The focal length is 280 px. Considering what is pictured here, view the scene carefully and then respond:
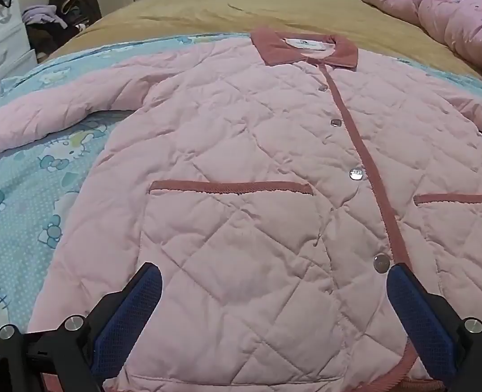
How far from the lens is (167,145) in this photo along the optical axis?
296 mm

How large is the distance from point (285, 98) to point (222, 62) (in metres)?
0.162

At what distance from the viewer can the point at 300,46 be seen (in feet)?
1.705

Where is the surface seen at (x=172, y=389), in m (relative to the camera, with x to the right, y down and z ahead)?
(-0.048, 0.127, 0.145)

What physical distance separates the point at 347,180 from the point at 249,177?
0.097 metres

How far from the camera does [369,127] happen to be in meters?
0.321

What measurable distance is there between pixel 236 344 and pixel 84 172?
0.888 feet

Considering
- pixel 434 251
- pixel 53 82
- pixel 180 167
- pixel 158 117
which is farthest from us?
pixel 53 82

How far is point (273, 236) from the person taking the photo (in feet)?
0.698

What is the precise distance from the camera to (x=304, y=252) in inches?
8.04

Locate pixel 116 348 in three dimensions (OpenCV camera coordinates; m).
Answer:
(-0.040, 0.047, 0.071)

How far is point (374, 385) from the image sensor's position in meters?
0.136

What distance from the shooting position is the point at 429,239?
0.663 feet

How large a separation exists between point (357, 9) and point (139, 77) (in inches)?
49.54

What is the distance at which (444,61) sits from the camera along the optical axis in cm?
63.7

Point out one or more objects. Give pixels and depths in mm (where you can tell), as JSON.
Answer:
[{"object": "tan cover", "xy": [273, 9], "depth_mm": 891}, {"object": "blue cartoon-print sheet", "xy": [27, 192]}, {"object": "pink quilted jacket", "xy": [264, 183], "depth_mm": 249}]

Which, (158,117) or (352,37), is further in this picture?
(352,37)
